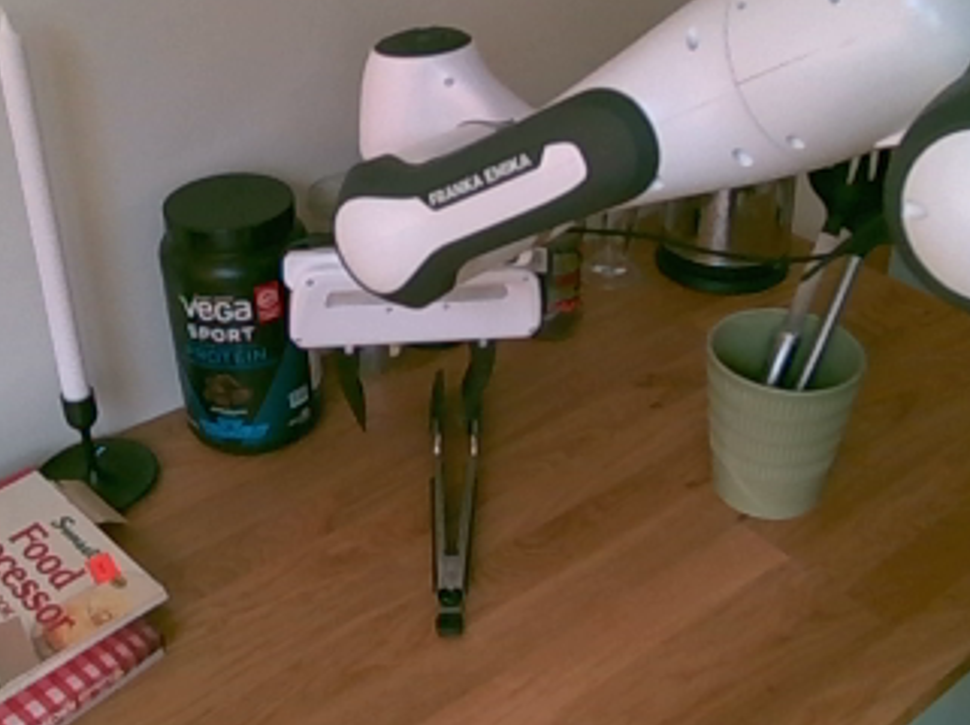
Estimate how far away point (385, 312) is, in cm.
94.1
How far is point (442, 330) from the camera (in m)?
0.96
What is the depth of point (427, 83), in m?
0.81
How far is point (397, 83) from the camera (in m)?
0.81
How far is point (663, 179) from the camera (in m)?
0.62
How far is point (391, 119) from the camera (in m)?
0.82
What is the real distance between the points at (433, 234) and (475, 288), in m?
0.23
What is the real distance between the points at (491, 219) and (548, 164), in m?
0.06
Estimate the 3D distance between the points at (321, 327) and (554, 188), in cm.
34.5
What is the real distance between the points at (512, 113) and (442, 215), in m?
0.13
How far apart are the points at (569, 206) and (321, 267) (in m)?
0.32
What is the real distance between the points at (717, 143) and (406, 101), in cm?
27.2
